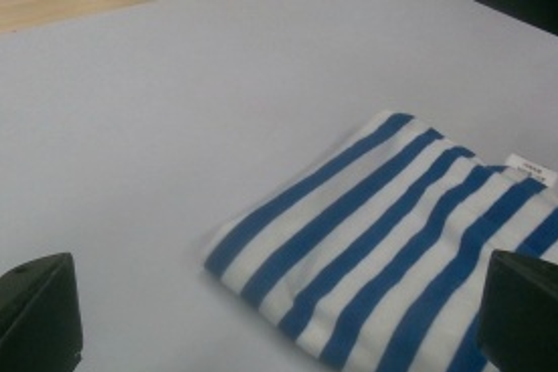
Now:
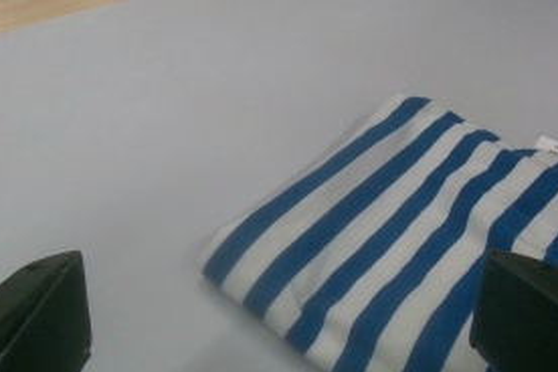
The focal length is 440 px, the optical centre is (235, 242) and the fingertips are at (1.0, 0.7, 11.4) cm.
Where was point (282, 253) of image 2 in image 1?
[277, 250]
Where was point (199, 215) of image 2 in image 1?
[200, 213]
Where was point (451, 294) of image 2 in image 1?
[427, 290]
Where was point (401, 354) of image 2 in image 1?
[381, 341]
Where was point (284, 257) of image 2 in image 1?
[279, 254]
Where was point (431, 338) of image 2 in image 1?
[408, 327]
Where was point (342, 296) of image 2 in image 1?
[331, 289]
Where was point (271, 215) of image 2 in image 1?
[268, 215]
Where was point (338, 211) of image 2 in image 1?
[328, 214]
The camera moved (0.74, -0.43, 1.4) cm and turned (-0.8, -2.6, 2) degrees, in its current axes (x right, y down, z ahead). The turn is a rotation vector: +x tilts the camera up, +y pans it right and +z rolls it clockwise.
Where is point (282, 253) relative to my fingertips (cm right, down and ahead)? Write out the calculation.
Same point in image 1: (277, 250)
Lens distortion: small
Without the rotation = (277, 250) rotated by (0.8, 2.6, -2) degrees = (297, 242)
Shift in x = 297 − 282 = 15 px
Pixels from centre = 297 − 235 = 62 px
Depth = (focal length × move right − pixels from centre × move ahead) ÷ shift = (440 × 0.74 − 62 × 1.4) ÷ 15 = (325.6 − 86.8) ÷ 15 = 238.8 ÷ 15 = 15.9 cm
Right of the camera = (x − centre x) × depth ÷ focal length = (282 − 235) × 15.9 ÷ 440 = 1.7 cm
Down from the camera = (y − centre y) × depth ÷ focal length = (253 − 242) × 15.9 ÷ 440 = 0.4 cm
From the fingertips = (right, down, depth) − fingertips = (1.7, 0.4, 15.9) − (1.0, 0.7, 11.4) = (0.7, -0.3, 4.5) cm
Would the fingertips close on that exact spot? no
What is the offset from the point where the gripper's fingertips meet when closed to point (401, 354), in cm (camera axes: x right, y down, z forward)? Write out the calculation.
Same point in image 1: (381, 341)
Lens distortion: small
Without the rotation = (381, 341) rotated by (0.8, 2.6, -2) degrees = (406, 331)
Shift in y = 331 − 354 = -23 px
Pixels from centre = 331 − 242 = 89 px
Depth = (focal length × move down − pixels from centre × move ahead) ÷ shift = (440 × (-0.43) − 89 × 1.4) ÷ (-23) = (-189.2 − 124.6) ÷ (-23) = -313.8 ÷ (-23) = 13.6 cm
Right of the camera = (x − centre x) × depth ÷ focal length = (401 − 235) × 13.6 ÷ 440 = 5.1 cm
Down from the camera = (y − centre y) × depth ÷ focal length = (354 − 242) × 13.6 ÷ 440 = 3.5 cm
From the fingertips = (right, down, depth) − fingertips = (5.1, 3.5, 13.6) − (1.0, 0.7, 11.4) = (4.1, 2.8, 2.2) cm
Would the fingertips close on that exact spot? no
